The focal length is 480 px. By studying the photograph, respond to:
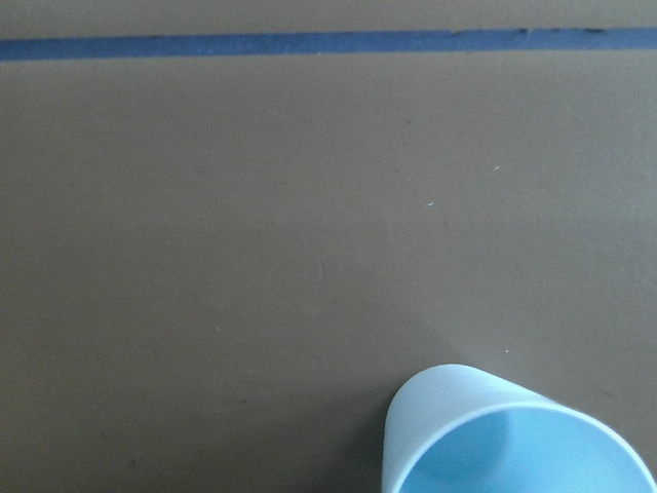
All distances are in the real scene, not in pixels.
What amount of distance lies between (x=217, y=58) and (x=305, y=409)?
16.4cm

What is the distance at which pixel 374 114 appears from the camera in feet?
0.711

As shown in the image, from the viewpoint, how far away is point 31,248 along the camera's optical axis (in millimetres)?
216

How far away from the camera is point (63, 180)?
0.216 meters

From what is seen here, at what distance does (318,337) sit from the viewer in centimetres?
21.5

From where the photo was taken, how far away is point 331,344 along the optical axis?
0.704 ft

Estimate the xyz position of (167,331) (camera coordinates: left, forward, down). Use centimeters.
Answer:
(7.2, 21.5, 3.7)

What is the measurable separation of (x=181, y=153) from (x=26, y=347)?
0.112m

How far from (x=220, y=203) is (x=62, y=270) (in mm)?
77

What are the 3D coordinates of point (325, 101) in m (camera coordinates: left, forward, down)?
(0.001, 0.217, -0.067)

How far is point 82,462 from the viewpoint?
0.214 metres

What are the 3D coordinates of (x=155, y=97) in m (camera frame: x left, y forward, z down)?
(0.079, 0.217, -0.069)

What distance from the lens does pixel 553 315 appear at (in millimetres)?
215

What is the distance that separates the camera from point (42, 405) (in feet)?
0.704

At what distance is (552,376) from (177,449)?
0.563 ft

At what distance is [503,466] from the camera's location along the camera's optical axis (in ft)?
0.685

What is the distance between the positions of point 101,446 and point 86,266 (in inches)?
3.19

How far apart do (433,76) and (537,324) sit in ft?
0.397
